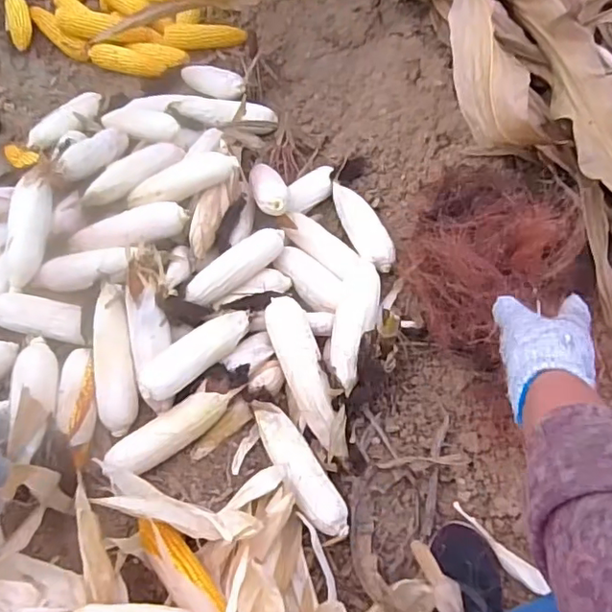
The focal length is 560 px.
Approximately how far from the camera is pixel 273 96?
3.967ft

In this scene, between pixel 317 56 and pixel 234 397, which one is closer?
pixel 234 397

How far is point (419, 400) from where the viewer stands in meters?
0.83

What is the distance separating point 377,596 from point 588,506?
372 mm

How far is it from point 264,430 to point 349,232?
0.36 meters

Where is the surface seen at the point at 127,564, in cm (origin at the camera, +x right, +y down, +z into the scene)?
(-23.3, 33.6, 72.7)

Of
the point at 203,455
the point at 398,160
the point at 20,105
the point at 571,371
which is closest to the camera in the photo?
the point at 571,371

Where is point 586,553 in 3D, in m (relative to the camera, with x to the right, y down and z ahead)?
(0.148, 0.131, 0.297)

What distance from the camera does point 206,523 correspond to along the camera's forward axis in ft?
2.33

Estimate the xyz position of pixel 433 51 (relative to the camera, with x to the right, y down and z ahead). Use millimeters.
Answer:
(238, -478, 1061)

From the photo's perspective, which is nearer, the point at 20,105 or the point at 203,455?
the point at 203,455

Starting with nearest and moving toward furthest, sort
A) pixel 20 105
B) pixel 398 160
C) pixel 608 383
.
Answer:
pixel 608 383
pixel 398 160
pixel 20 105

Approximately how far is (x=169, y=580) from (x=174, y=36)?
1154 mm

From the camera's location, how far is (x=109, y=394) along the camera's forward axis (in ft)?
2.67

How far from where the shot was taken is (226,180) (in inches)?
38.35

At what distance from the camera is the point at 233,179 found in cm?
98.0

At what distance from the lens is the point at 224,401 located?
810 mm

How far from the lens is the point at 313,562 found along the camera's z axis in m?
0.72

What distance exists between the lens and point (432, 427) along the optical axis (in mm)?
808

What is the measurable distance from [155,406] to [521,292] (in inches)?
21.23

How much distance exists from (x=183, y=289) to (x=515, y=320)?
0.52 m

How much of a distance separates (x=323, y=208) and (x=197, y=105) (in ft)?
1.15

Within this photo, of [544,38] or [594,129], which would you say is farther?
[544,38]
